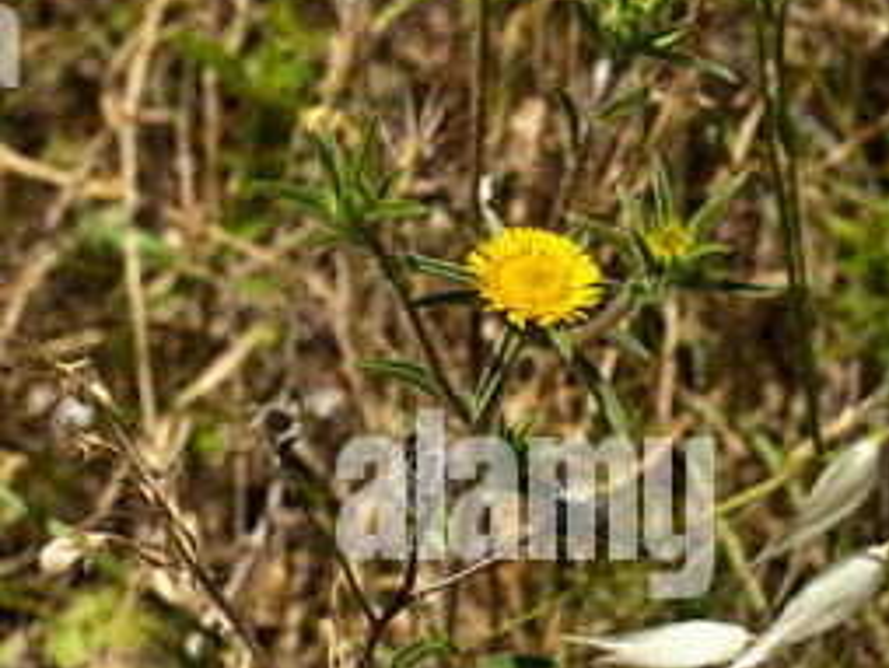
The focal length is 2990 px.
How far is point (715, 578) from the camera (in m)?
0.533
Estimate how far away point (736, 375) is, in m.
0.571
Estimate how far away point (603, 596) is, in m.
0.521
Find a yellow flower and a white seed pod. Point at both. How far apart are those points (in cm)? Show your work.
Yellow flower: pixel (537, 278), depth ~ 38.0 cm
White seed pod: pixel (670, 645), depth ~ 40.7 cm
Offset in the image plane ~ 5.1 cm
Depth offset = 40.7 - 38.0 = 2.7 cm
Straight-line distance = sqrt(offset in the image plane**2 + depth offset**2) = sqrt(5.1**2 + 2.7**2) = 5.8 cm
